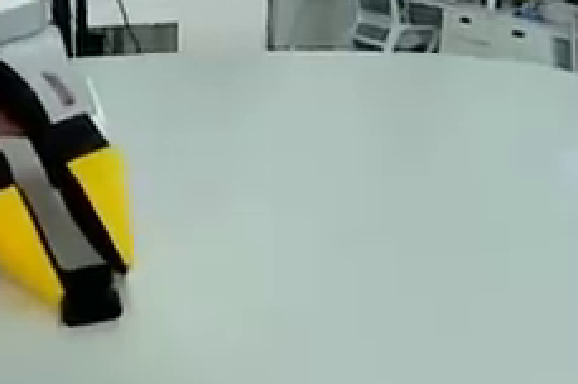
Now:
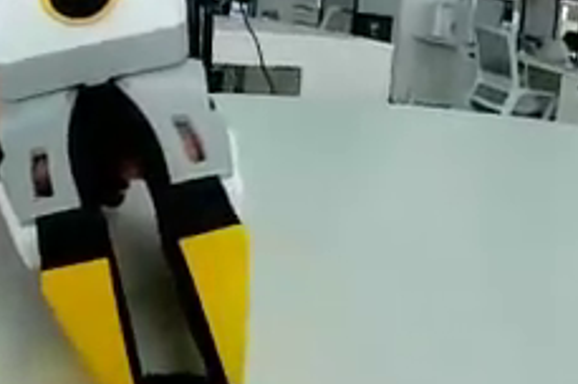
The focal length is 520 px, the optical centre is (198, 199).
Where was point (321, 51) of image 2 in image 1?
[198, 5]
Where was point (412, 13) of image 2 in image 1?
out of view
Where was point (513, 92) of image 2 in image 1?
[394, 28]
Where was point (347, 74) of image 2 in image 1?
[225, 25]
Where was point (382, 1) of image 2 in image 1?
out of view
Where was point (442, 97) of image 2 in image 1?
[324, 39]
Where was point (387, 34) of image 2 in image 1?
out of view
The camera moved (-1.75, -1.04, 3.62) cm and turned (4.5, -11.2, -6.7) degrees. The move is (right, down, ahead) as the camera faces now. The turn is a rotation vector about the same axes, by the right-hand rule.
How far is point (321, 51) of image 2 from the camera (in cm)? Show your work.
Same point in image 1: (198, 5)
Lens distortion: too large to triangulate
Depth by eye ≈ 190.0 cm
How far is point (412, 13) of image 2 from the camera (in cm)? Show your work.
Same point in image 1: out of view, so can't triangulate
Depth by eye ≈ 362.0 cm
